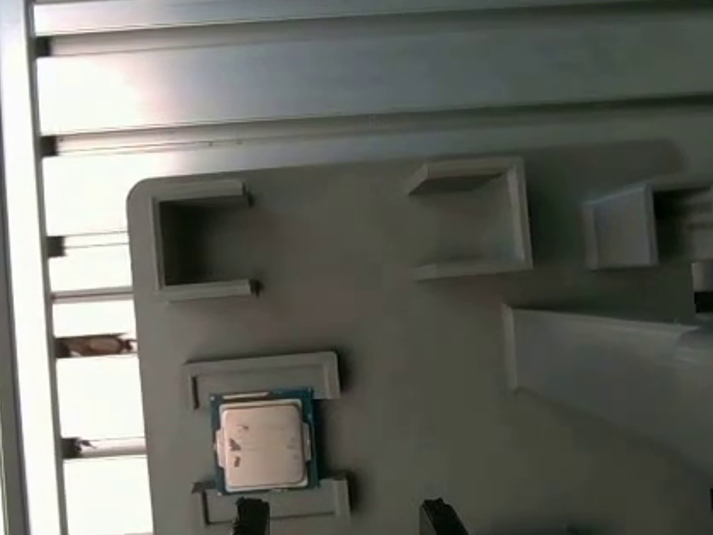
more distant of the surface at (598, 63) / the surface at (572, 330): the surface at (598, 63)
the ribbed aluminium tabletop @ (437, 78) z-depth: 27 cm
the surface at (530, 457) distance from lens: 27 cm
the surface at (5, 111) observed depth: 25 cm
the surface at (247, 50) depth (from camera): 26 cm
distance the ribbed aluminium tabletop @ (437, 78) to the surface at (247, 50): 8 cm
